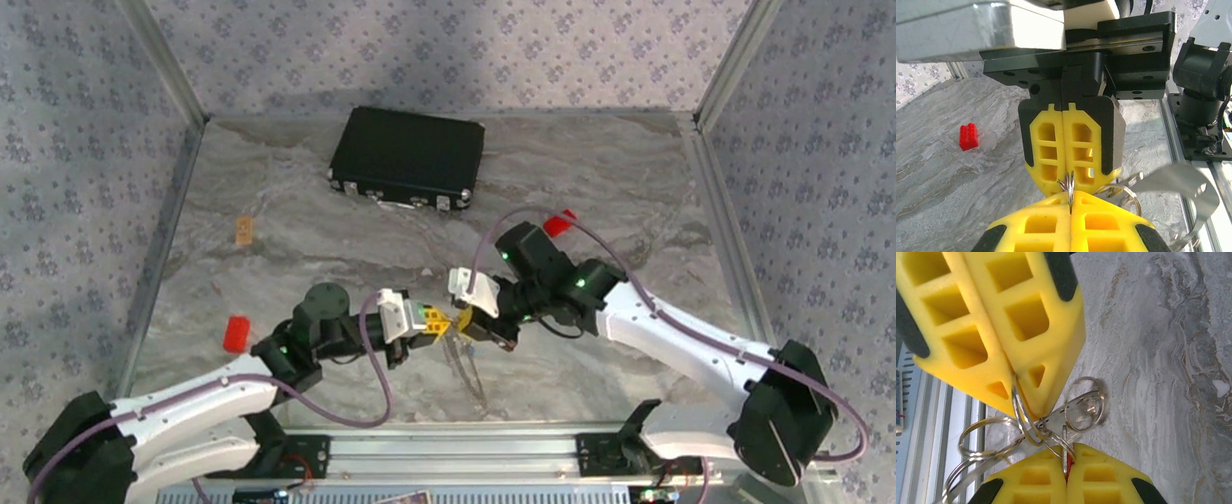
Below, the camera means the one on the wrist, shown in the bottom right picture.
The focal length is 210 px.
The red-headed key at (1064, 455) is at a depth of 7.9 centimeters.
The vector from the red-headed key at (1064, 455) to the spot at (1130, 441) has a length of 17.6 centimeters.
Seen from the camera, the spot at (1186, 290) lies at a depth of 29.6 centimeters.
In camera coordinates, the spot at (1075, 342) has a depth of 6.1 centimeters.
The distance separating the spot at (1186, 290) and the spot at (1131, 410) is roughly 19.9 centimeters.
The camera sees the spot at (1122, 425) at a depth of 23.9 centimeters.
